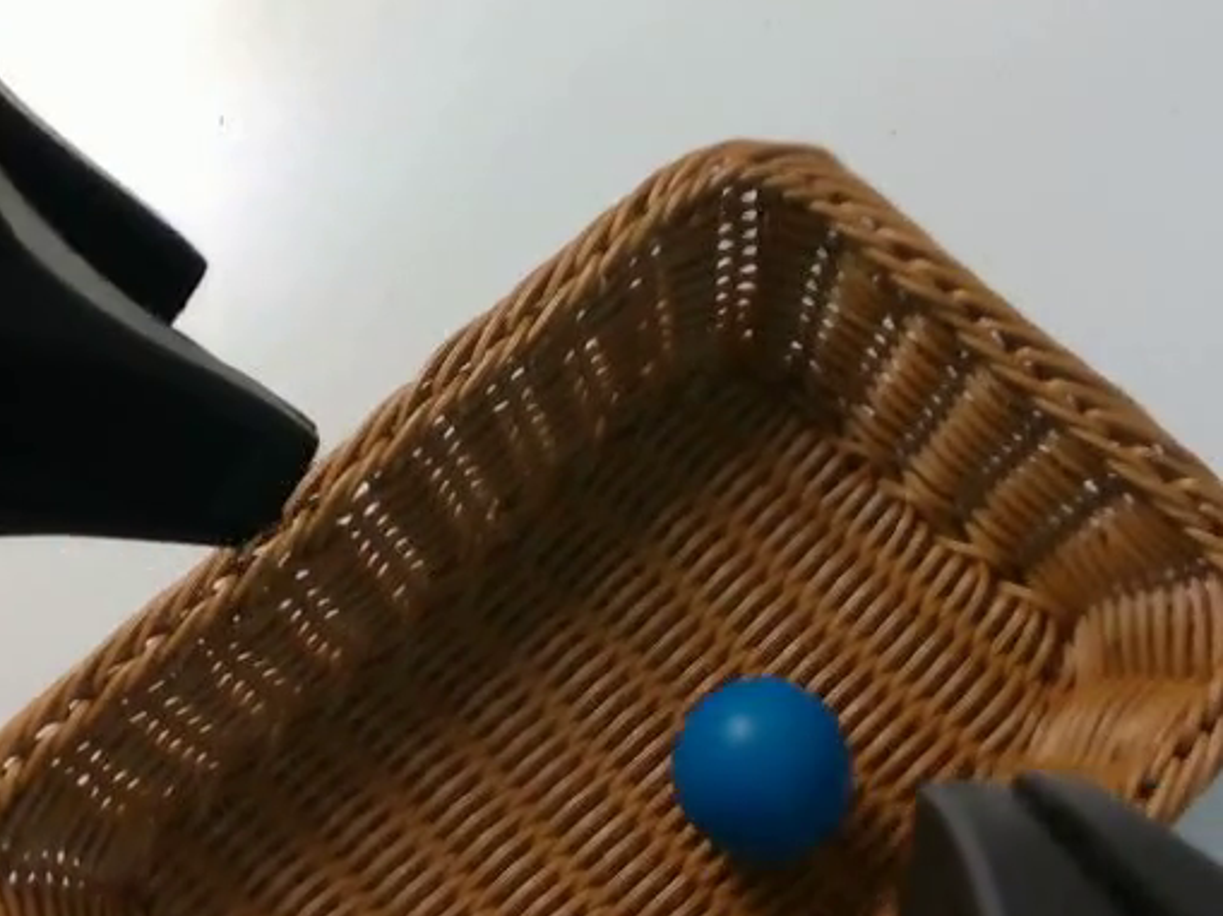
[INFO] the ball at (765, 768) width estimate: 4.3 cm
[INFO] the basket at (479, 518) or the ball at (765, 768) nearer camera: the ball
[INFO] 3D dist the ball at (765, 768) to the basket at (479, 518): 10.8 cm
